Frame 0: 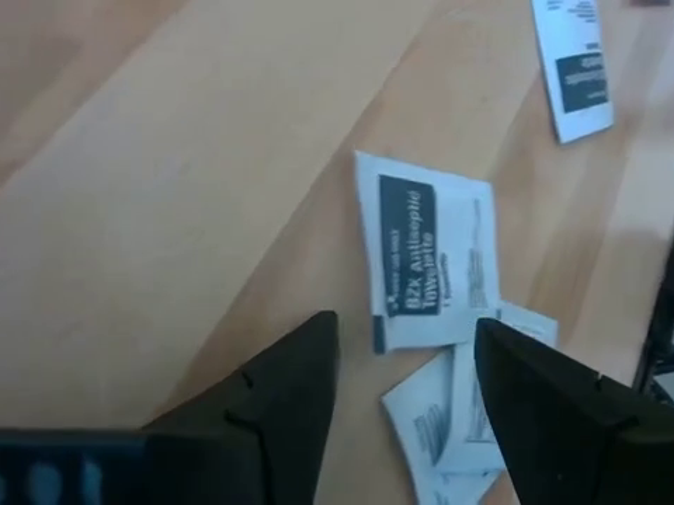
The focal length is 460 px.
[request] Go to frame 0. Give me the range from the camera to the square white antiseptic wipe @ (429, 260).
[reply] 124 mm
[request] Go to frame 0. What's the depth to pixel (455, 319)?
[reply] 130 mm
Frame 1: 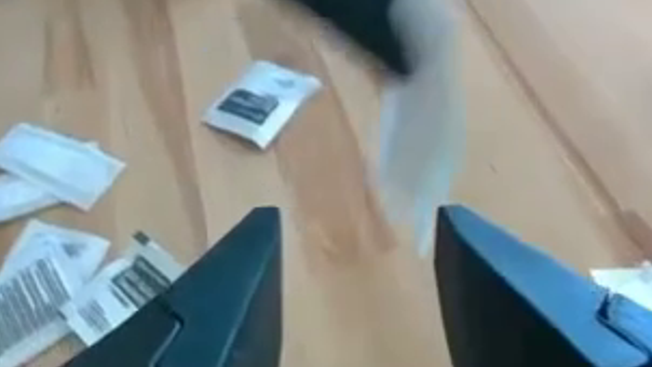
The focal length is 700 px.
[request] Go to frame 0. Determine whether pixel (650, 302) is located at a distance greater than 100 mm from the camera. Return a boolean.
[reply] true
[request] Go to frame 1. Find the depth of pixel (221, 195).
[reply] 368 mm
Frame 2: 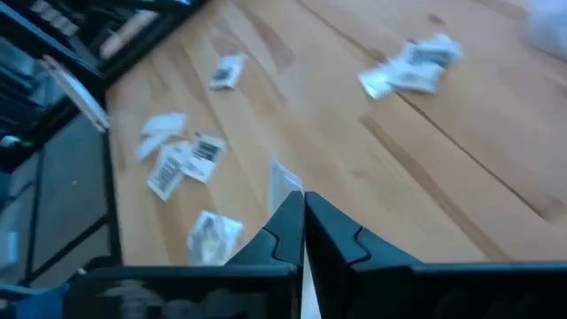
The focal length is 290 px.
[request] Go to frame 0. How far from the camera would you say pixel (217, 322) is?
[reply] 93 mm
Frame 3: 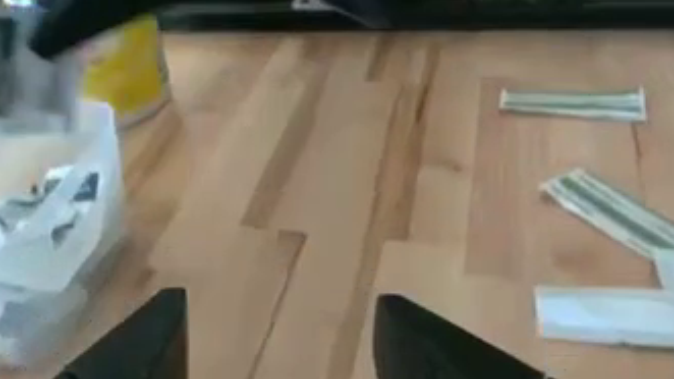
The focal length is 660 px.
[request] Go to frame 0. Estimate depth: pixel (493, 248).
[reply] 141 mm
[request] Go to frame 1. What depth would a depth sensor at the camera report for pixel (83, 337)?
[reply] 324 mm
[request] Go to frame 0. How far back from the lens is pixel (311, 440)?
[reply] 94 mm
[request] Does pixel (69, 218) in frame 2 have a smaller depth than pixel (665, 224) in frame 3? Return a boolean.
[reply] false
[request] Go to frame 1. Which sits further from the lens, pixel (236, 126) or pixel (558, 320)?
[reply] pixel (236, 126)
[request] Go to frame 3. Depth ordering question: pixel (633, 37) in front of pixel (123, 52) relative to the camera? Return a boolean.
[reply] false
